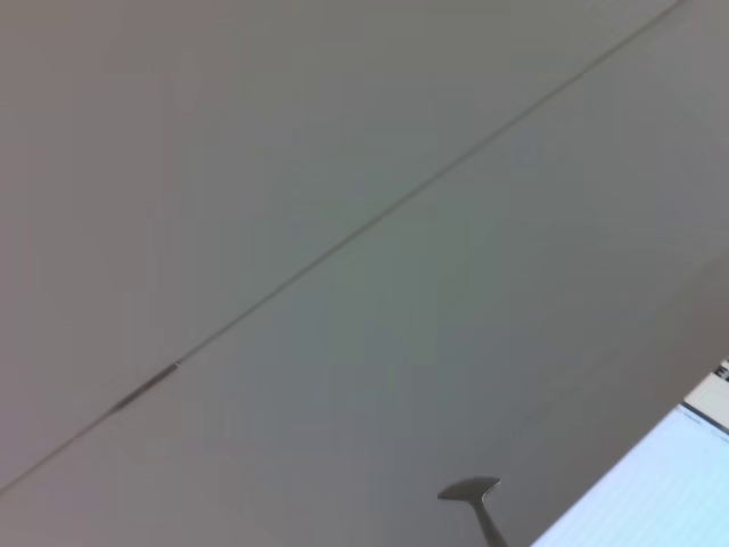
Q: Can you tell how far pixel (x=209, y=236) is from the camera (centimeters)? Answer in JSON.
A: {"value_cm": 40}
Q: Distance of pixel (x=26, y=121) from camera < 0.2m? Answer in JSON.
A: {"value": false}
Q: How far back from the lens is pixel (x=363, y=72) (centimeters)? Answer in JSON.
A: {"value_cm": 39}
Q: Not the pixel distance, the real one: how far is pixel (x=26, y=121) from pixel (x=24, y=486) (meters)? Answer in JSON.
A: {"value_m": 0.22}
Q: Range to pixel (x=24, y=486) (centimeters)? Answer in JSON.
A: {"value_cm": 42}
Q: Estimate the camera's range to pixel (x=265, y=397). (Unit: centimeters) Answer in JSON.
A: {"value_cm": 49}
